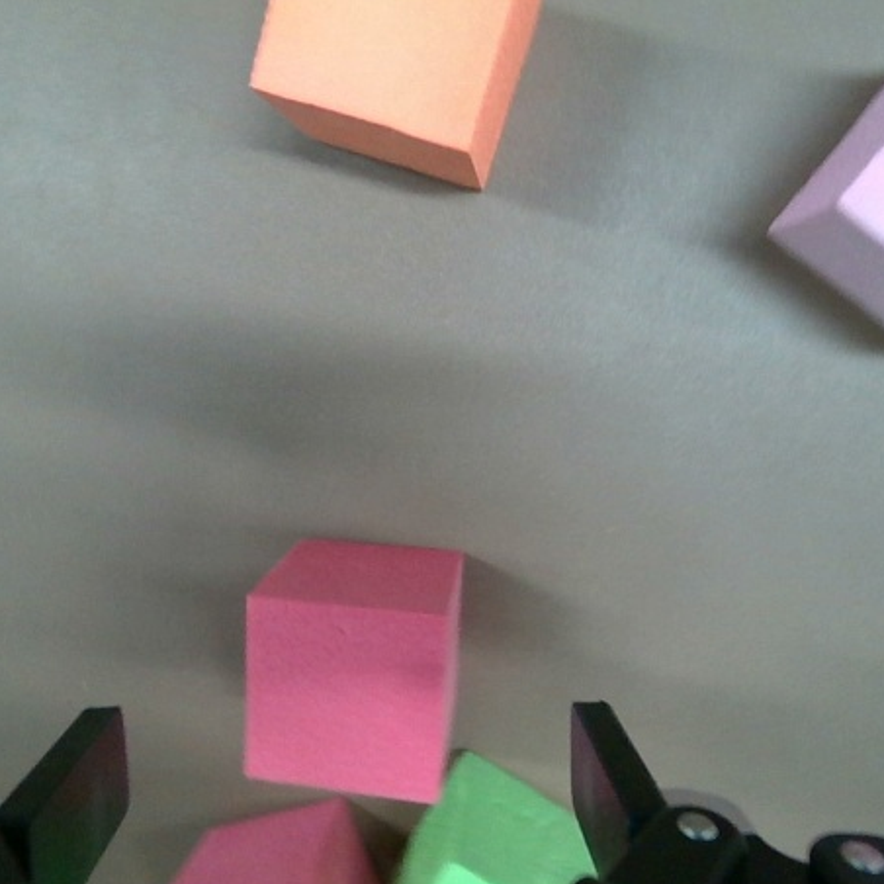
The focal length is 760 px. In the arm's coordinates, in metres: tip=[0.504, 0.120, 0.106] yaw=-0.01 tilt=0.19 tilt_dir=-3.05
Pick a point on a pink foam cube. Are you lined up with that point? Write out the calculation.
Pink foam cube: at (353, 622)
Going straight down, the gripper lands at: (389, 635)
Gap right in the image ≈ -0.010 m
Gap up in the image ≈ 0.003 m
Image right, in the arm's axes = (cos(yaw), sin(yaw)) = (cos(-0.01), sin(-0.01)) = (1.000, -0.010)
Image up, in the arm's axes = (-sin(yaw), cos(yaw)) = (0.010, 1.000)
Move = gap right · image right + gap up · image up = -0.010 · (1.000, -0.010) + 0.003 · (0.010, 1.000) = (-0.010, 0.003) m
Goal = tip + move = (0.504, 0.120) + (-0.010, 0.003) = (0.494, 0.123) m
Distance to move = √((-0.010)² + 0.003²) = 0.010 m
Lined up (within 0.02 m)? 0.010 < 0.02, so yes
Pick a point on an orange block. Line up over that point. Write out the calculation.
Orange block: at (392, 63)
Going straight down, the gripper lands at: (389, 635)
Gap right in the image ≈ 0.004 m
Gap up in the image ≈ 0.149 m
Image right, in the arm's axes = (cos(yaw), sin(yaw)) = (cos(-0.01), sin(-0.01)) = (1.000, -0.010)
Image up, in the arm's axes = (-sin(yaw), cos(yaw)) = (0.010, 1.000)
Move = gap right · image right + gap up · image up = 0.004 · (1.000, -0.010) + 0.149 · (0.010, 1.000) = (0.005, 0.149) m
Goal = tip + move = (0.504, 0.120) + (0.005, 0.149) = (0.509, 0.269) m
Distance to move = √(0.005² + 0.149²) = 0.149 m
Lined up to begin with (within 0.02 m)? 0.149 ≥ 0.02, so no
